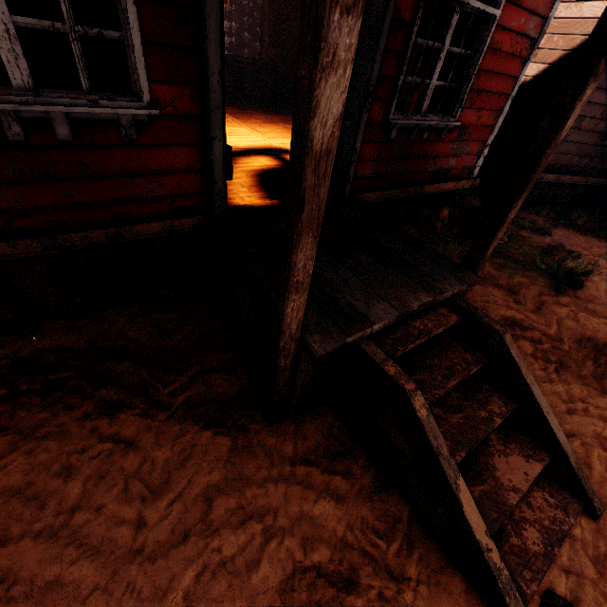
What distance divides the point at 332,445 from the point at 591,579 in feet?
5.94

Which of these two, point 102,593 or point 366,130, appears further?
point 366,130

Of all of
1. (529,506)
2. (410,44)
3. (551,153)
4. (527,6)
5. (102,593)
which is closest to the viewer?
(102,593)

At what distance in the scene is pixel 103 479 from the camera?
2002 millimetres

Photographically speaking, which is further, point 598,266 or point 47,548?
point 598,266

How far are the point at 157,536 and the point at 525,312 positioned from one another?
4303mm

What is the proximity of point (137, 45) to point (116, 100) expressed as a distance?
0.37 metres

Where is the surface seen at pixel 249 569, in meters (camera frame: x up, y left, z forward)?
(-1.55, 0.31, 1.77)

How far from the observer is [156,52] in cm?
211

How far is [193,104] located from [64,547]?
3.08m

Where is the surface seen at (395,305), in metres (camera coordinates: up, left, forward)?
(-0.02, -0.71, 2.33)

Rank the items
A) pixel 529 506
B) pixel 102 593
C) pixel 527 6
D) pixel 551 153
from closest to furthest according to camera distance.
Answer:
pixel 102 593 < pixel 529 506 < pixel 551 153 < pixel 527 6

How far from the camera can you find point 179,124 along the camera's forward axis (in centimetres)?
244

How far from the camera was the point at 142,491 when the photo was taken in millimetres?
1988

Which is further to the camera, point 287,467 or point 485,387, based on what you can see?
point 485,387

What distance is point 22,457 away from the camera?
203 cm

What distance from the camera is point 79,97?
2018 millimetres

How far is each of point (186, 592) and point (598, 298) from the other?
5670 millimetres

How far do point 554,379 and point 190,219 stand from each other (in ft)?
13.1

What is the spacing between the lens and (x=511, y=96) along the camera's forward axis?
4.67 m

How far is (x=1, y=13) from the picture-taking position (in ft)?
5.50

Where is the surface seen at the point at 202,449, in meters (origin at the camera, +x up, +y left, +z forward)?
(-1.07, 0.75, 2.24)

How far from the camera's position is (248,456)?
2242 mm
